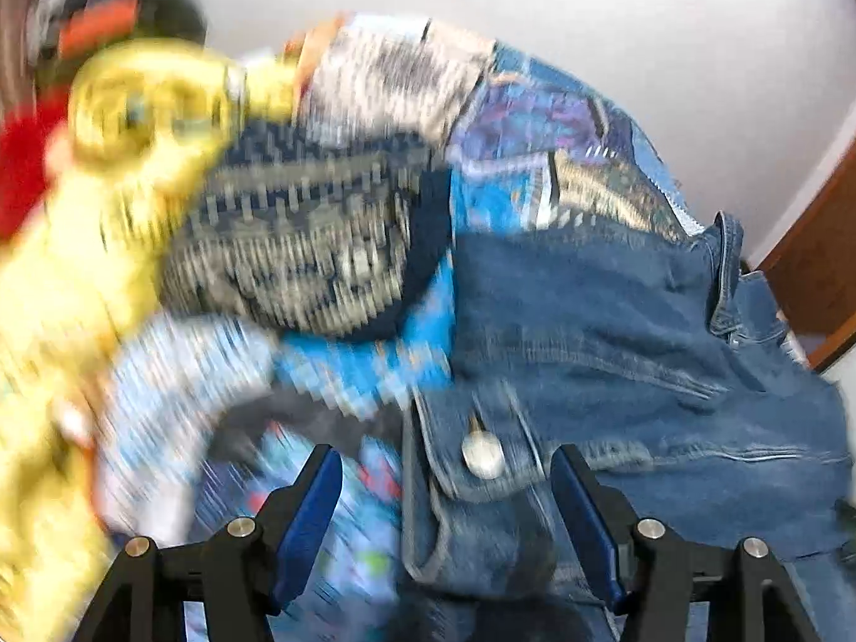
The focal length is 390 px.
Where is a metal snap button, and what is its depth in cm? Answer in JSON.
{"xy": [483, 456], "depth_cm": 16.3}
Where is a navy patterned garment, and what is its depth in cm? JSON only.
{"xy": [307, 257], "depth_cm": 25.0}
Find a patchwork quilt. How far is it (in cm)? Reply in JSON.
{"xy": [546, 131], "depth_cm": 42.6}
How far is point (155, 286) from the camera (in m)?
0.216
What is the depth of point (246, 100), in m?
0.298
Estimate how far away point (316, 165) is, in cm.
29.7
